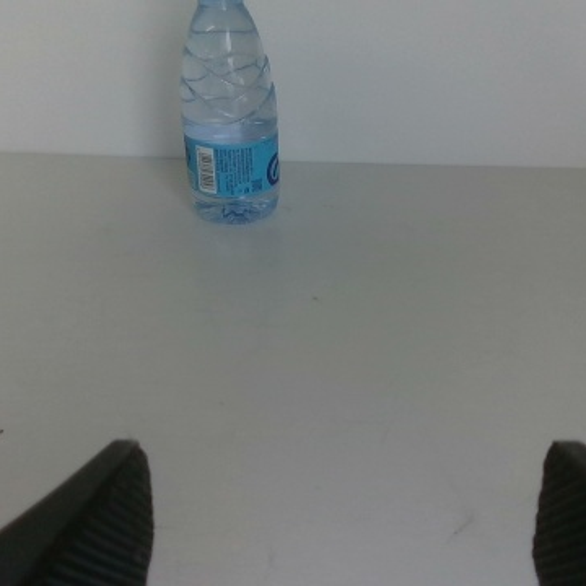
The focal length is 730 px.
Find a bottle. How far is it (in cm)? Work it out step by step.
Location: (228, 91)
Opposite edges: (182, 114), (275, 108)
Apparent size = sqrt((275 - 182)^2 + (114 - 108)^2) = 93 px
Actual size ≈ 6.3 cm
Depth = focal length * actual size / apparent size = 730 * 6.3 / 93 = 49.5 cm
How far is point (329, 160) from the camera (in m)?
0.642
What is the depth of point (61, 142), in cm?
64.6
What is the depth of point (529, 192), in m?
0.595
